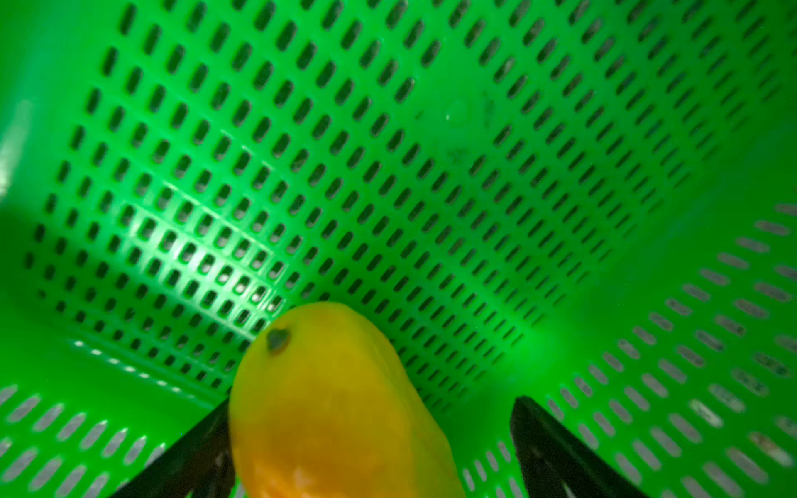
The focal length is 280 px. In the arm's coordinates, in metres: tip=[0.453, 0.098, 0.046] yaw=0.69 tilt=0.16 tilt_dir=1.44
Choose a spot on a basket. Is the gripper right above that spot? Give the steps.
Basket: at (513, 173)
Spot straight below the gripper: (378, 352)
Error right in the picture ~ 0.047 m
Error up in the picture ~ 0.071 m
Picture right, in the arm's axes = (cos(yaw), sin(yaw)) = (cos(0.69), sin(0.69)) = (0.771, 0.637)
Picture up, in the arm's axes = (-sin(yaw), cos(yaw)) = (-0.637, 0.771)
Move = error right * picture right + error up * picture up = 0.047 * (0.771, 0.637) + 0.071 * (-0.637, 0.771) = (-0.009, 0.085) m
Target = tip + move = (0.453, 0.098) + (-0.009, 0.085) = (0.444, 0.183) m
Length of the move = sqrt((-0.009)**2 + 0.085**2) = 0.085 m
Lined up (within 0.02 m)? 0.085 >= 0.02, so no
